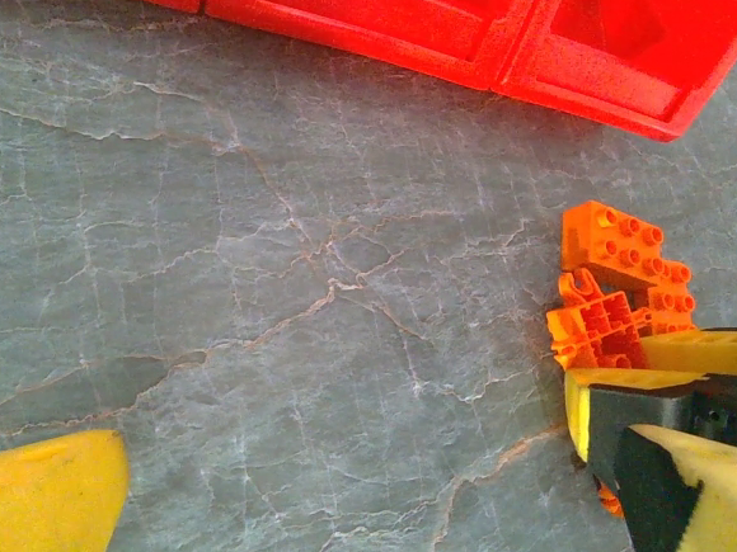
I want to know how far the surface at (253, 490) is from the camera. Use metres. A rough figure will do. 0.17 metres
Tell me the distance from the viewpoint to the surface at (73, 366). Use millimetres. 154 millimetres
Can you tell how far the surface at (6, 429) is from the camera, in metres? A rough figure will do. 0.14 metres
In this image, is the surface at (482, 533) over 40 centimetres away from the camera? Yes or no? No
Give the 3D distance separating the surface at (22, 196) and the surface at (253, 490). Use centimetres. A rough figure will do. 12 centimetres
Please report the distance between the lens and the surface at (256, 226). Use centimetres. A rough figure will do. 19 centimetres
